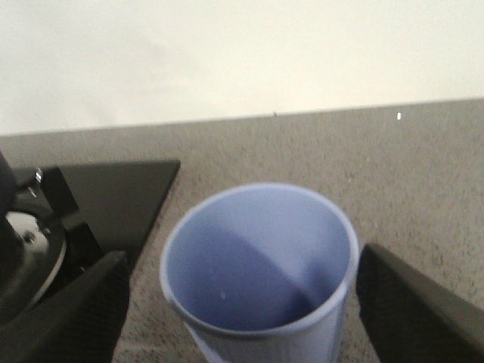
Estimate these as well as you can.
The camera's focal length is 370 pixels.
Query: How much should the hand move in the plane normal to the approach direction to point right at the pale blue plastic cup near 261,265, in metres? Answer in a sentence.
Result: In the end effector's frame, pointing the fingers straight at the pale blue plastic cup near 261,265 calls for a shift of 0.009 metres to the right and 0.048 metres down.
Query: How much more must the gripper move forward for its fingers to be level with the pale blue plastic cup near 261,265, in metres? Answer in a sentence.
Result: In the pointing direction, the distance still to close between the jaws and the pale blue plastic cup near 261,265 is 0.075 metres.
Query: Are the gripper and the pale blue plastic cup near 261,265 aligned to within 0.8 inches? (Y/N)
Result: N
